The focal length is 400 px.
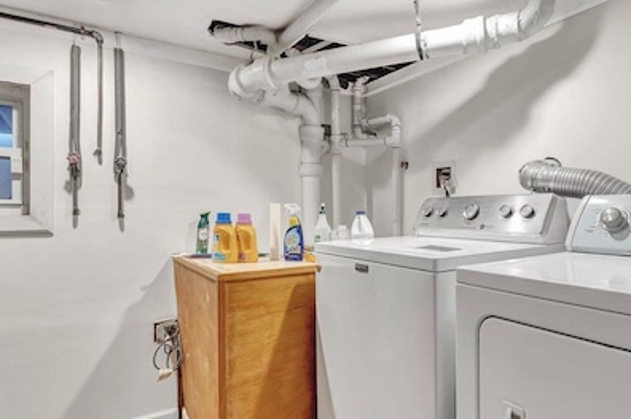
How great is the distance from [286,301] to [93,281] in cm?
127

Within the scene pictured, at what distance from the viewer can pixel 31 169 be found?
2.33m

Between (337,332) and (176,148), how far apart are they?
5.31 feet

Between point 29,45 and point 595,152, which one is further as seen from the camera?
point 29,45

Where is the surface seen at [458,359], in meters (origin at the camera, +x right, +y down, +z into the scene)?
(0.37, 0.38, 0.97)

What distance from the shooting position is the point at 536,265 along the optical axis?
0.96m

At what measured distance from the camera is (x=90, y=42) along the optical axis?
96.1 inches

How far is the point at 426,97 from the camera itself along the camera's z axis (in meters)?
2.47

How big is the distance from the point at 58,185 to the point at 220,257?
100 cm

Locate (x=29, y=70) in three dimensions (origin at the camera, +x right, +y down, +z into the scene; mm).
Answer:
(-1367, -685, 2319)

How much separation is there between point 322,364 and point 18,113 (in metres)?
2.03

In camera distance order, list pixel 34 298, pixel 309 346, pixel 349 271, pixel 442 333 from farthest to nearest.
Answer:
pixel 34 298 > pixel 309 346 > pixel 349 271 > pixel 442 333

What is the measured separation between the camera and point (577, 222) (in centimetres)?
120

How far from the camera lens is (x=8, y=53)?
231 cm

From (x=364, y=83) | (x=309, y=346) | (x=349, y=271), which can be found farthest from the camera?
(x=364, y=83)

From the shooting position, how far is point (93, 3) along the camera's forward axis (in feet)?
7.11

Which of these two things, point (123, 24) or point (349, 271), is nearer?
point (349, 271)

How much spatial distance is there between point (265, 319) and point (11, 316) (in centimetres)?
140

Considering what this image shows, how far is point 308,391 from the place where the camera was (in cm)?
173

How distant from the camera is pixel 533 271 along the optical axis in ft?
2.82

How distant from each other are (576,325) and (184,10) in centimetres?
219

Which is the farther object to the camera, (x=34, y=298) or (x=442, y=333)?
(x=34, y=298)

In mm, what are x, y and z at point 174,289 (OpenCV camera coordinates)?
(-786, 471, 2577)
